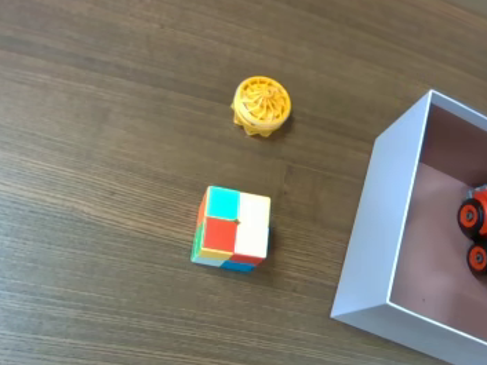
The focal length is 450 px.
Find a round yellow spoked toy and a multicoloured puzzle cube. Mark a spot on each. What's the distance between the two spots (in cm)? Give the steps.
Round yellow spoked toy: pixel (260, 103), depth ≈ 39.9 cm
Multicoloured puzzle cube: pixel (232, 212), depth ≈ 33.4 cm
Difference across the image ≈ 10.2 cm
Depth difference = 39.9 - 33.4 = 6.5 cm
Straight-line distance = sqrt(difference across the image^2 + depth difference^2) = sqrt(10.2^2 + 6.5^2) = 12.1 cm
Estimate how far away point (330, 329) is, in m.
0.384
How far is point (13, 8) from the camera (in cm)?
38.5
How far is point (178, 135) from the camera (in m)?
0.395
